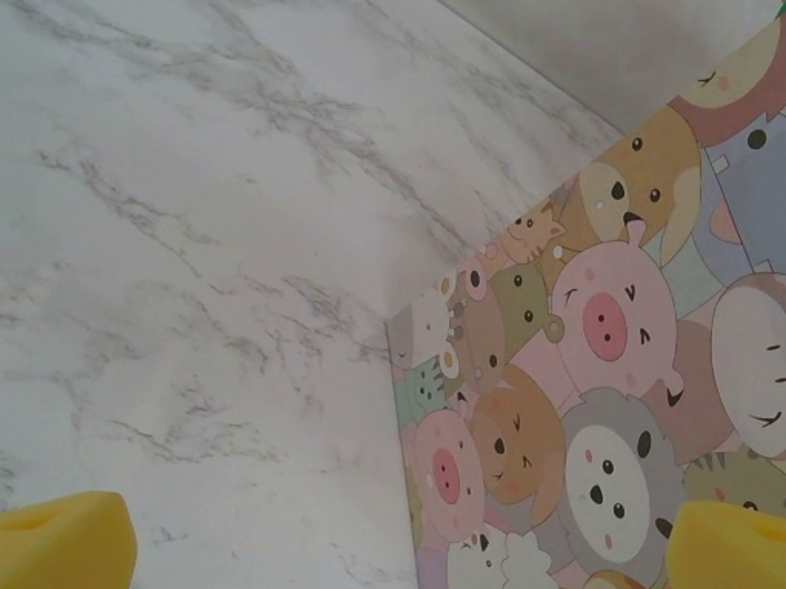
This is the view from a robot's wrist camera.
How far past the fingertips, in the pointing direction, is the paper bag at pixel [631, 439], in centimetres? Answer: Approximately 10.8 centimetres.
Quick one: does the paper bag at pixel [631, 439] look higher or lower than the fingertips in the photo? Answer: Higher.
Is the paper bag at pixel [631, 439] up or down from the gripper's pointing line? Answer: Down.
